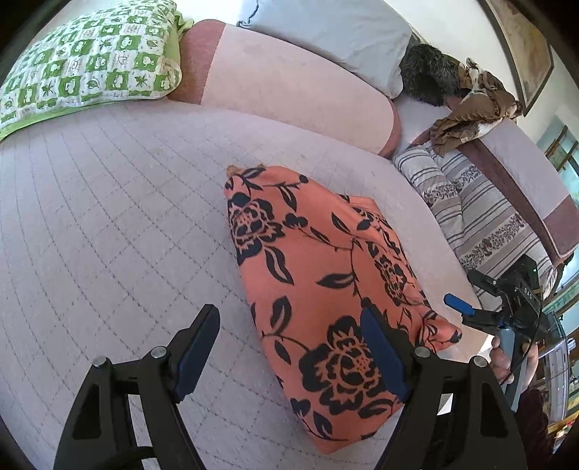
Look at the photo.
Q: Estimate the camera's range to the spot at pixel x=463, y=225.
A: 0.540m
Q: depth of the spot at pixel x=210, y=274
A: 0.193m
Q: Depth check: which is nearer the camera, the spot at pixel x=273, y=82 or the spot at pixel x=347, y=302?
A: The spot at pixel x=347, y=302
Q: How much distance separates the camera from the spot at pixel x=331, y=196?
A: 0.249m
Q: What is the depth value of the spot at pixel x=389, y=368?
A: 0.071m
